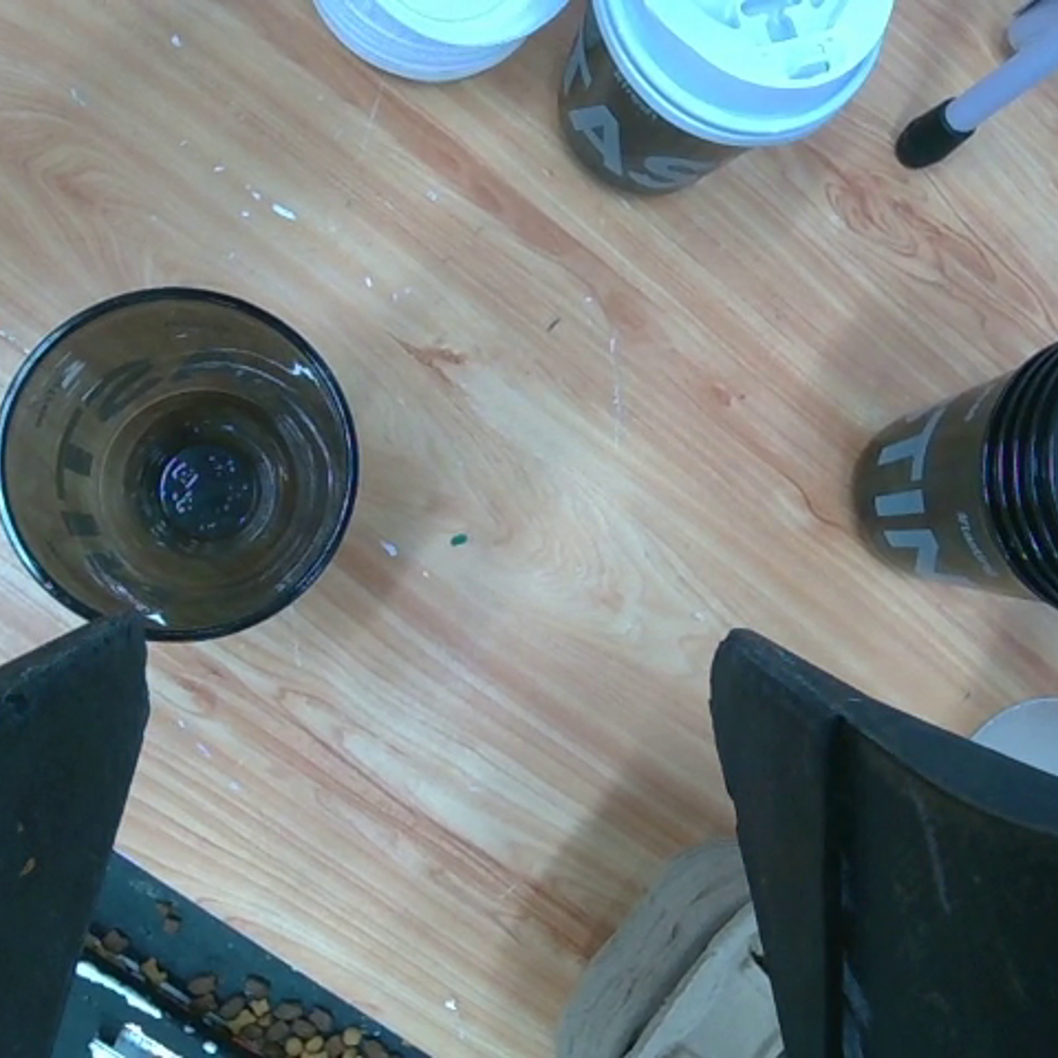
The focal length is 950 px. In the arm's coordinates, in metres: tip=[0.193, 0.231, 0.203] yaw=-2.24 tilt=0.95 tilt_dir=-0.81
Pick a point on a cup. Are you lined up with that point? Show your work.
Cup: at (173, 430)
Going straight down, the gripper lands at: (346, 608)
Offset right in the image ≈ -0.059 m
Offset up in the image ≈ 0.060 m
Image right, in the arm's axes = (cos(yaw), sin(yaw)) = (cos(-2.24), sin(-2.24)) = (-0.620, -0.784)
Image up, in the arm's axes = (-sin(yaw), cos(yaw)) = (0.784, -0.620)
Move = offset right * image right + offset up * image up = -0.059 * (-0.620, -0.784) + 0.060 * (0.784, -0.620) = (0.084, 0.009) m
Goal = tip + move = (0.193, 0.231) + (0.084, 0.009) = (0.277, 0.240) m
Distance to move = sqrt(0.084^2 + 0.009^2) = 0.084 m
Lined up (within 0.02 m)? 0.084 >= 0.02, so no
